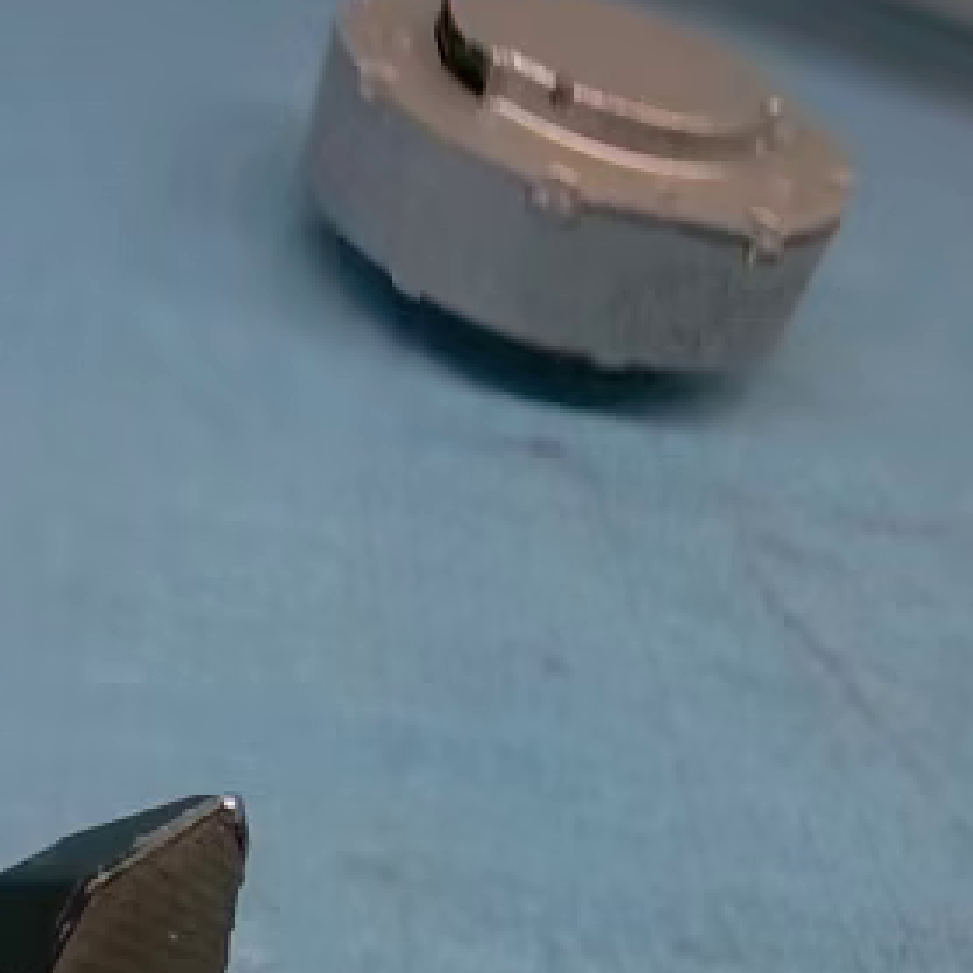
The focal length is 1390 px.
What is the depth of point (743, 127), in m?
0.227
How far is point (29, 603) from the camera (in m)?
0.159
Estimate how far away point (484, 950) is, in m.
0.146
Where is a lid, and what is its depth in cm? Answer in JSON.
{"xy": [617, 64], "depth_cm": 22.5}
